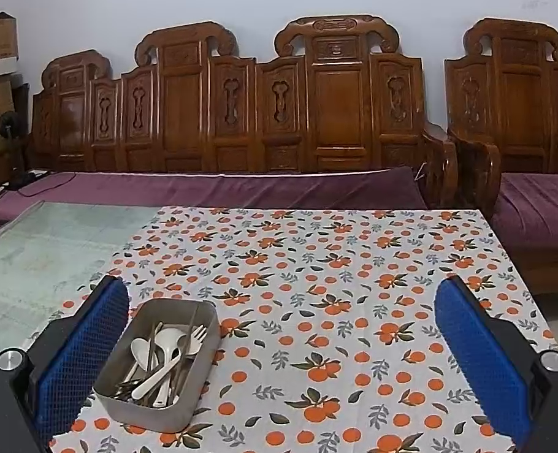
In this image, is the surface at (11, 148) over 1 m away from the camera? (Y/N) Y
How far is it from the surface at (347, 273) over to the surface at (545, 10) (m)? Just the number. 1.51
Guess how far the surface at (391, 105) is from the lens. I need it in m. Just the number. 1.43
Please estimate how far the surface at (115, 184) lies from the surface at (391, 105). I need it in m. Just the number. 1.25
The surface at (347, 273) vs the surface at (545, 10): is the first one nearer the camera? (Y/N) Y
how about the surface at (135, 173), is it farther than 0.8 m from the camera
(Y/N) Y
